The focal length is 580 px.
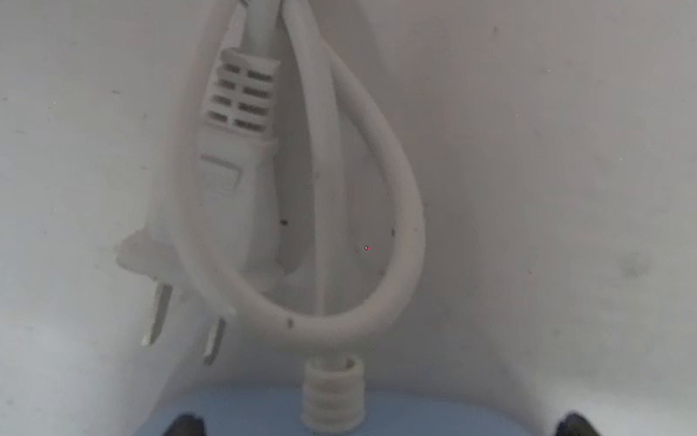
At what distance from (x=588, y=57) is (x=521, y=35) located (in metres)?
0.014

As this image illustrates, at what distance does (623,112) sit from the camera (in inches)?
4.51

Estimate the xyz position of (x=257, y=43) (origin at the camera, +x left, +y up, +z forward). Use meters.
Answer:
(0.018, 0.034, 0.117)

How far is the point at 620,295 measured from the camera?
0.122 meters

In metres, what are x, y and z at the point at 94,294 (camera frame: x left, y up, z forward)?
(0.055, -0.014, 0.135)

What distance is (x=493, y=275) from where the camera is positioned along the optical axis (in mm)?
124

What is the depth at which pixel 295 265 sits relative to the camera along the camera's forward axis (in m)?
0.129

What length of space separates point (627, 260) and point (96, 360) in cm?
11.5

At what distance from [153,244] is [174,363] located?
25mm

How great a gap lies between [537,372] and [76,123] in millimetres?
110

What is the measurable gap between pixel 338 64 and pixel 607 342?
0.077 m

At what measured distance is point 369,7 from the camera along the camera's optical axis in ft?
0.383

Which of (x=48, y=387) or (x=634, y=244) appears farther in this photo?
(x=48, y=387)

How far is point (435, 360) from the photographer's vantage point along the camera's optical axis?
0.129m

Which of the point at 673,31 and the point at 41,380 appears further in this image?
the point at 41,380

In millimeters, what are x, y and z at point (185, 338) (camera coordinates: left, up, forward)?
(35, -23, 135)

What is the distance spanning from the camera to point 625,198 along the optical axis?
0.118 metres

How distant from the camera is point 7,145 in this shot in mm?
132

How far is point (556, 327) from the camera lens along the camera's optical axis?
0.408 ft
